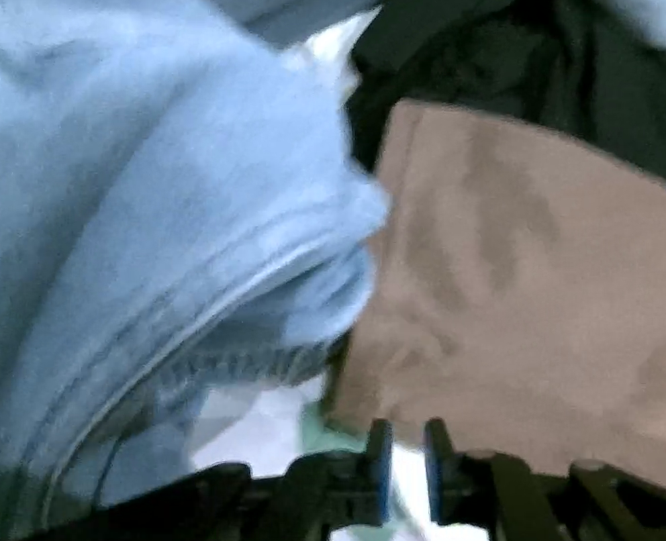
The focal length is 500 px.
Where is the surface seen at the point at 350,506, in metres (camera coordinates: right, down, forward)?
(0.003, 0.047, 0.093)

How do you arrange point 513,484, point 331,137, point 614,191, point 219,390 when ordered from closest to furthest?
point 513,484 → point 331,137 → point 219,390 → point 614,191

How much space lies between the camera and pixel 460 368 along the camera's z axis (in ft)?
0.705

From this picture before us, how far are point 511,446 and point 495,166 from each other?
0.143m

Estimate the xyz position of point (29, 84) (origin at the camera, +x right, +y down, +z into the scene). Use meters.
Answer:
(-0.083, -0.051, 0.110)

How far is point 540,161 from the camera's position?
0.813 ft

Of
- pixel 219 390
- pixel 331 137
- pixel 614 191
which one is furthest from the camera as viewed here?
pixel 614 191

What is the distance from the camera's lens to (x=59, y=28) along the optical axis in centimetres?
11.4

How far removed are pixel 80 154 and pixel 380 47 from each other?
0.730 feet

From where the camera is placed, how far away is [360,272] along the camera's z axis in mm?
189

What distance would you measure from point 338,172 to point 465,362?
0.377 ft

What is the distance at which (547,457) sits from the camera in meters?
0.198

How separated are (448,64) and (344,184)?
17.4 centimetres

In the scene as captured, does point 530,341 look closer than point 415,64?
Yes

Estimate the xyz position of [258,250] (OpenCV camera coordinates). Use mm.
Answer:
(-17, -5, 116)

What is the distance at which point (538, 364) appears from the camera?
0.219 m

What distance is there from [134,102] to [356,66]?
213 millimetres

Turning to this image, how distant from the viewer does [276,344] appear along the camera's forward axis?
0.176 meters

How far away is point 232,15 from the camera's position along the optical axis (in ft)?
0.888

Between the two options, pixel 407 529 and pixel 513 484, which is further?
pixel 407 529

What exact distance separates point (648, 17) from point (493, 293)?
220 mm

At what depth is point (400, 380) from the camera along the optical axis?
0.688 feet
